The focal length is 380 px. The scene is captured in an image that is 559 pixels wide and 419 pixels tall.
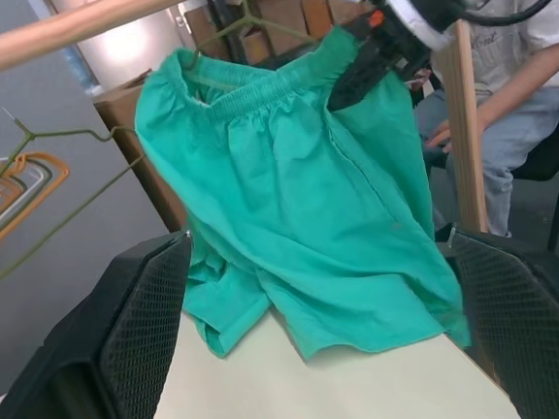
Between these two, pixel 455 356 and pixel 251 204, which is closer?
pixel 455 356

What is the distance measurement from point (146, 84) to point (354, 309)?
0.918 feet

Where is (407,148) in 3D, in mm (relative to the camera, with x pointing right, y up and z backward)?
(115, 55, -342)

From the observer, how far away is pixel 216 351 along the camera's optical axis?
0.354m

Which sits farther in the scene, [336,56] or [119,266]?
[336,56]

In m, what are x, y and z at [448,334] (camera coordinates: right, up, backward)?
(0.139, -0.103, -0.308)

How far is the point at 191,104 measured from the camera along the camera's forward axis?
1.180 feet

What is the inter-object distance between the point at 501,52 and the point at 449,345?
1014 mm

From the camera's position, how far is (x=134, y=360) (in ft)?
0.228

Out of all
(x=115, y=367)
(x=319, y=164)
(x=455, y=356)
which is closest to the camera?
(x=115, y=367)

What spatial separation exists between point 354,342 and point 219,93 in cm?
25.9

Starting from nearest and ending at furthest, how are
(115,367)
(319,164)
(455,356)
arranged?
(115,367) < (455,356) < (319,164)

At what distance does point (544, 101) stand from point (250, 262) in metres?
1.036

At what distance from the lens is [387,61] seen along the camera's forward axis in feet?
0.971

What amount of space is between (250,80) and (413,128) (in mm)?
156

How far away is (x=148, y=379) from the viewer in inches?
2.94

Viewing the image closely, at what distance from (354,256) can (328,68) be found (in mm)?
172

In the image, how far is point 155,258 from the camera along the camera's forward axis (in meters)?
0.081

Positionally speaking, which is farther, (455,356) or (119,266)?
(455,356)

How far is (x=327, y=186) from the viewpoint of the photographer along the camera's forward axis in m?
0.361

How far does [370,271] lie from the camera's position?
0.350m

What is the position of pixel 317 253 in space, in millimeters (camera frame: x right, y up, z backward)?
(36, -41, -354)

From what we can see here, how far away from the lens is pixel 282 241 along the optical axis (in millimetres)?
359
